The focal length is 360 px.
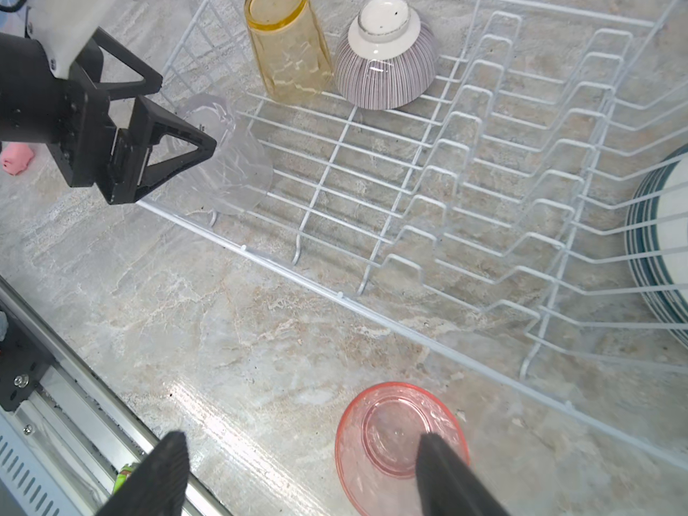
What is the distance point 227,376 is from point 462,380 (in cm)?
22.0

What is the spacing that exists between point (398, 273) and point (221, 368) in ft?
0.650

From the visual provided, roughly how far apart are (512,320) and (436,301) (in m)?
0.065

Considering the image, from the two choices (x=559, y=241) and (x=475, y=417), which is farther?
(x=559, y=241)

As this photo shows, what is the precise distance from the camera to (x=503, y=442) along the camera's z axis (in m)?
0.317

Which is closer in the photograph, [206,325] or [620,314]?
[620,314]

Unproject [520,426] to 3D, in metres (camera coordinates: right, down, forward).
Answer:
(0.142, 0.128, 0.318)

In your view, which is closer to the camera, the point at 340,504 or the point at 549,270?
the point at 340,504

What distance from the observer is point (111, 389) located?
36.5 centimetres

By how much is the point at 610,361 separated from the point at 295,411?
10.43 inches

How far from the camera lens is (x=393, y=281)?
361 millimetres

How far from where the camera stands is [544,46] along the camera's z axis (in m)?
0.409

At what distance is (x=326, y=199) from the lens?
39.4 cm

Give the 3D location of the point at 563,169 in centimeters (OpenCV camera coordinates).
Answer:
(20.7, -8.0, 37.0)

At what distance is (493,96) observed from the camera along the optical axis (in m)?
0.394

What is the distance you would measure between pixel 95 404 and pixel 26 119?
300 millimetres

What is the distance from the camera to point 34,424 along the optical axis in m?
0.362

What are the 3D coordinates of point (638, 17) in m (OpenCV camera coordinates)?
(0.300, -0.232, 0.404)

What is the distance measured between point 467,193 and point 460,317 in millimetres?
116

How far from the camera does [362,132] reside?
0.410 metres

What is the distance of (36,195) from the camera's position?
0.448 m

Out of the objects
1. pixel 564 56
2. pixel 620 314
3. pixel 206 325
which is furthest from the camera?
pixel 564 56

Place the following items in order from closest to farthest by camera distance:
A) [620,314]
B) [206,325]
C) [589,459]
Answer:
[589,459] → [620,314] → [206,325]
